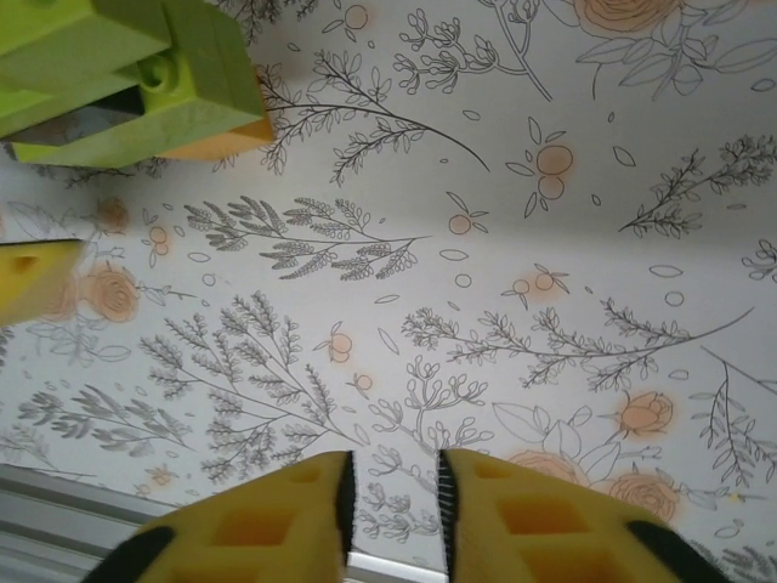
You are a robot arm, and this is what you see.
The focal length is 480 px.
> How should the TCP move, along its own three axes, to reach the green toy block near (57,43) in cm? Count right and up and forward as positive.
(-7, 8, 4)
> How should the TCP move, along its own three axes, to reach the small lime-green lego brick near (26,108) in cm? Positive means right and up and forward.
(-9, 6, 5)
